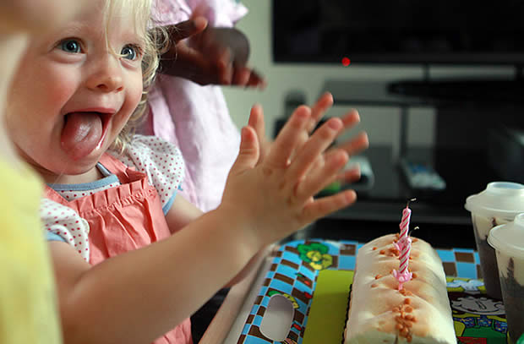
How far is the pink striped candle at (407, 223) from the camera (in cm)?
64.9
